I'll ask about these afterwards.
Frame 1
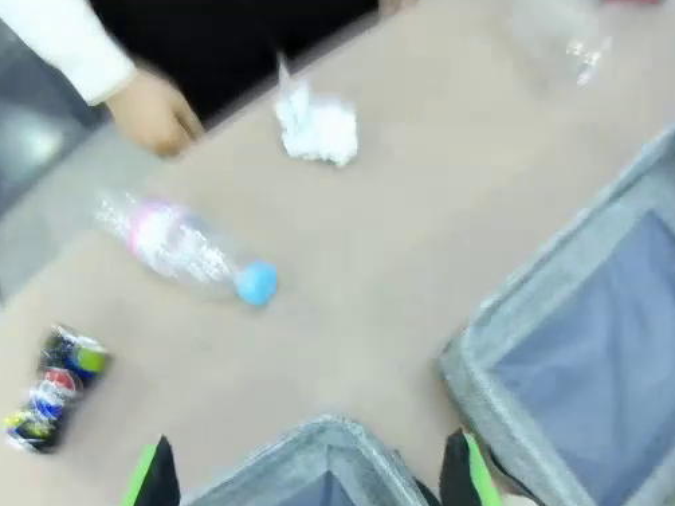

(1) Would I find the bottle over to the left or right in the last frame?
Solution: Left.
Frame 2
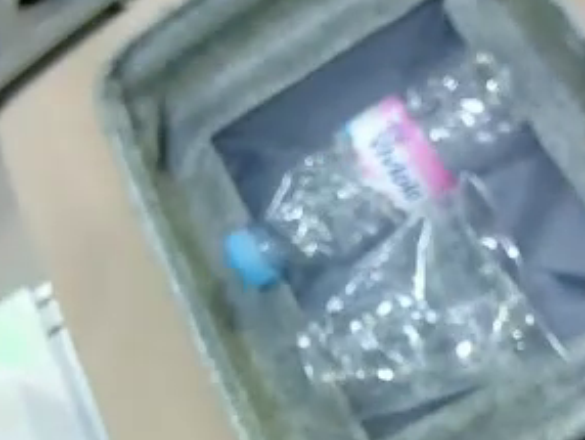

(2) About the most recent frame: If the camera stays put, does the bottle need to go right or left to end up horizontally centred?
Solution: Left.
